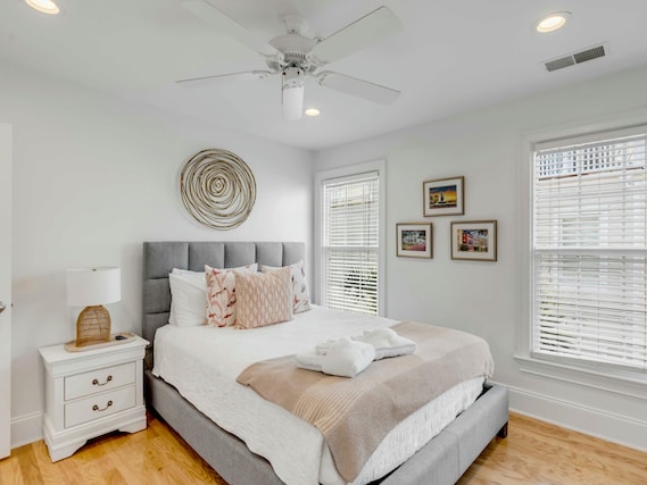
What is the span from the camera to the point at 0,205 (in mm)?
2264

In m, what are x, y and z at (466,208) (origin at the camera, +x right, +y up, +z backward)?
(1.28, 0.30, -3.11)

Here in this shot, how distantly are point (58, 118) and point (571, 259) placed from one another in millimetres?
3882

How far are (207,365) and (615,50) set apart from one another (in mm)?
3091

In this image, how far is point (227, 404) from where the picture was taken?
6.36ft

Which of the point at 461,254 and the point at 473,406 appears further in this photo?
the point at 461,254

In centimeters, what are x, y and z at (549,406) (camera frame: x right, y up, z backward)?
(173, -125, -265)

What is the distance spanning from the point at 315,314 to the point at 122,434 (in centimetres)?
165

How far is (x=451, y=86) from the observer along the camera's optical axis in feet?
8.53

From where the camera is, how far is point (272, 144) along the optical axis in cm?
402

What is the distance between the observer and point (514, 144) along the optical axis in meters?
2.83

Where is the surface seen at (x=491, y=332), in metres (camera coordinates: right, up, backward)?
(1.42, -0.76, -2.95)

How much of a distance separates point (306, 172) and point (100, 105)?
7.29 feet

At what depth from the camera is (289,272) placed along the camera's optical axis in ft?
10.2

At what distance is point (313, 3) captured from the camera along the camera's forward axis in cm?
170

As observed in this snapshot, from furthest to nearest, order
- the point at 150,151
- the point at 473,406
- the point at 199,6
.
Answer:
the point at 150,151, the point at 473,406, the point at 199,6

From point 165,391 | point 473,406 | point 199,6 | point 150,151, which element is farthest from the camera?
point 150,151

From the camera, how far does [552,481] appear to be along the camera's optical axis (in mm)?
2004

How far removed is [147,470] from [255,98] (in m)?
2.64

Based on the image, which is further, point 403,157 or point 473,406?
point 403,157

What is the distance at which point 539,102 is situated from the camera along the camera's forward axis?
2.70 m

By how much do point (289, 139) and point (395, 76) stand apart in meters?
1.76

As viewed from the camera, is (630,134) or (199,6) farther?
(630,134)
